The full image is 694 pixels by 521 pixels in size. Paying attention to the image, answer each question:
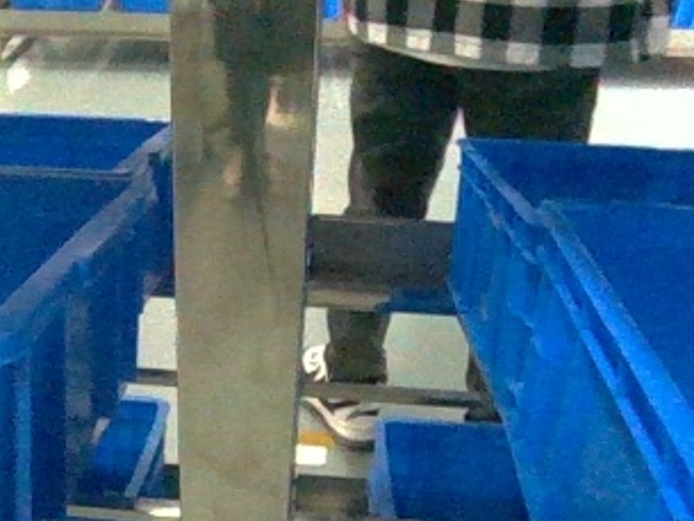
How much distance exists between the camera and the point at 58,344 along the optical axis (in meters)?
0.467

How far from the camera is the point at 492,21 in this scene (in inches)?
45.45

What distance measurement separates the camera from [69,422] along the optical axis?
0.513 metres

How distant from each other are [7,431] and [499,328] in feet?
1.332

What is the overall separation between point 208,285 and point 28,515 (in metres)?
0.248

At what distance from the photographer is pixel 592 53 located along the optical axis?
3.884 feet

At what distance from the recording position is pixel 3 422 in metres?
0.403

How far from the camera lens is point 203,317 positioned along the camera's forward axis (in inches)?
10.42

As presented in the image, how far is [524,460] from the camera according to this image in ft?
1.940

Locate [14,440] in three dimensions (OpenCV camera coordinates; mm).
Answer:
(-158, 86, 421)

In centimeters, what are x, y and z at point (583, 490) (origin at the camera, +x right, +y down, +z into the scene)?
(11.6, 11.5, 46.9)

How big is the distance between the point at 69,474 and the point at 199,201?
1.101 ft

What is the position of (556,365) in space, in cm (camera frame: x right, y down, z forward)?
(11.8, 6.1, 54.1)

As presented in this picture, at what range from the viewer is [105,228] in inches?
21.20

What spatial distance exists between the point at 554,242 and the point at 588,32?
25.32 inches

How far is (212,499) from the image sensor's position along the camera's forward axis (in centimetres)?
30.0
